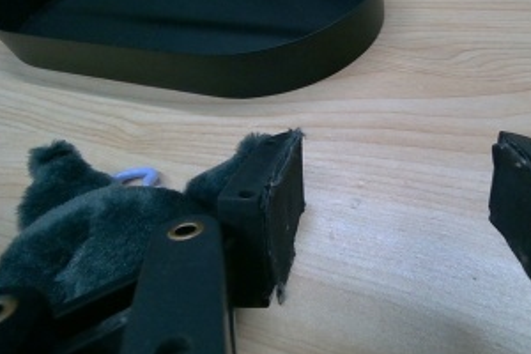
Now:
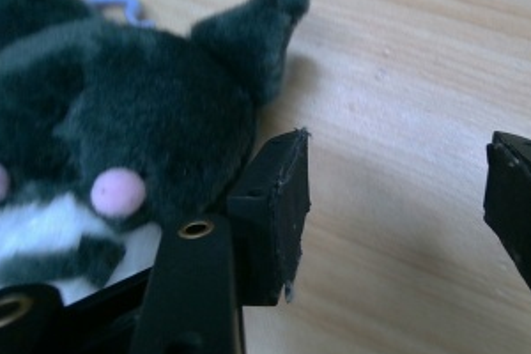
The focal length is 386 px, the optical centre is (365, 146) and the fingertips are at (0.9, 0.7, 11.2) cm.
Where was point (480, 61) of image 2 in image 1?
[446, 178]
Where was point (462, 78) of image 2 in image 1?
[431, 196]
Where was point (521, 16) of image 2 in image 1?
[478, 136]
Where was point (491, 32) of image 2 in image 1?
[453, 153]
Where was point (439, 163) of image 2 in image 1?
[417, 279]
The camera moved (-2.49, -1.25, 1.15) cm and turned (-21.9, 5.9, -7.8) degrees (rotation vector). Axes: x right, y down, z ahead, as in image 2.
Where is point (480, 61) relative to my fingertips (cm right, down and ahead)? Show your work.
Same point in image 1: (446, 178)
Lens distortion: small
Without the rotation = (446, 178) rotated by (21.9, -5.9, 7.8) degrees = (412, 36)
Parallax in x = 412 - 480 = -68 px
Pixels from centre = 412 - 365 = 47 px
Depth = (focal length * move right - pixels from centre * move ahead) / parallax = (386 * (-2.49) - 47 * 1.15) / (-68) = (-961.14 - 54.05) / (-68) = -1015.19 / (-68) = 14.9 cm
Right of the camera = (x - centre x) * depth / focal length = (480 - 365) * 14.9 / 386 = 4.4 cm
Down from the camera = (y - centre y) * depth / focal length = (61 - 146) * 14.9 / 386 = -3.3 cm
Offset = (right, down, depth) - fingertips = (4.4, -3.3, 14.9) - (0.9, 0.7, 11.2) = (3.5, -4.0, 3.7) cm
Would closing now pinch that exact spot? no
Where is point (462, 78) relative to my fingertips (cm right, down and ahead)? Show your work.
Same point in image 1: (431, 196)
Lens distortion: small
Without the rotation = (431, 196) rotated by (21.9, -5.9, 7.8) degrees = (394, 53)
Parallax in x = 394 - 462 = -68 px
Pixels from centre = 394 - 365 = 29 px
Depth = (focal length * move right - pixels from centre * move ahead) / parallax = (386 * (-2.49) - 29 * 1.15) / (-68) = (-961.14 - 33.35) / (-68) = -994.49 / (-68) = 14.6 cm
Right of the camera = (x - centre x) * depth / focal length = (462 - 365) * 14.6 / 386 = 3.7 cm
Down from the camera = (y - centre y) * depth / focal length = (78 - 146) * 14.6 / 386 = -2.6 cm
Offset = (right, down, depth) - fingertips = (3.7, -2.6, 14.6) - (0.9, 0.7, 11.2) = (2.8, -3.3, 3.4) cm
Would closing now pinch that exact spot? no
